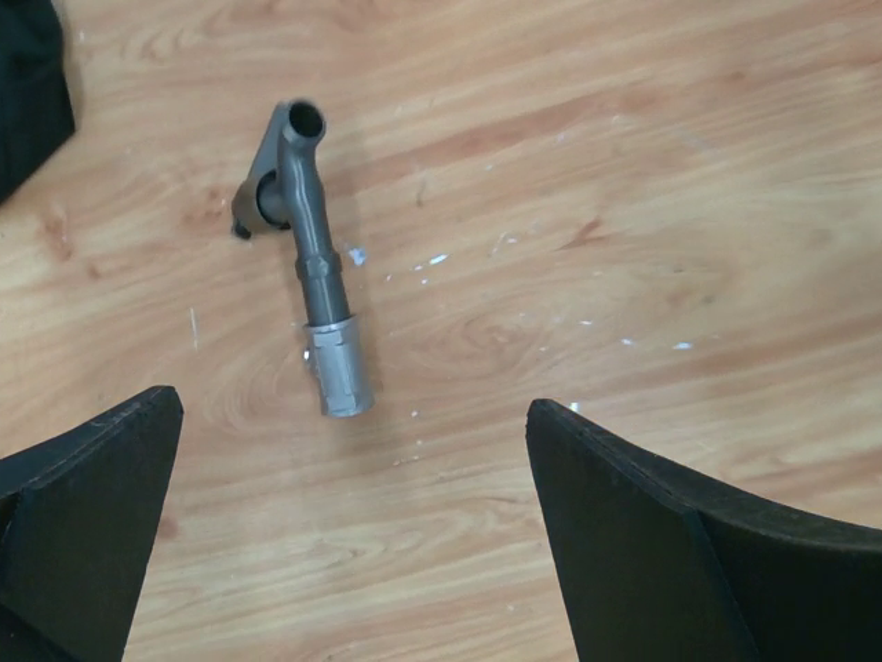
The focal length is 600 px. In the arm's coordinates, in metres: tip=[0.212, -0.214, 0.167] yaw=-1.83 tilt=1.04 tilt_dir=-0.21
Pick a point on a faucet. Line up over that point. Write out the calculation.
Faucet: at (280, 203)
Spot straight below the gripper: (381, 424)
Error right in the image ≈ -0.043 m
Error up in the image ≈ 0.094 m
Image right, in the arm's axes = (cos(yaw), sin(yaw)) = (cos(-1.83), sin(-1.83)) = (-0.256, -0.967)
Image up, in the arm's axes = (-sin(yaw), cos(yaw)) = (0.967, -0.256)
Move = error right * image right + error up * image up = -0.043 * (-0.256, -0.967) + 0.094 * (0.967, -0.256) = (0.102, 0.018) m
New position = tip + move = (0.212, -0.214) + (0.102, 0.018) = (0.314, -0.196) m
Distance to move = sqrt(0.102^2 + 0.018^2) = 0.104 m
Lined up before moving (within 0.02 m)? 0.104 >= 0.02, so no
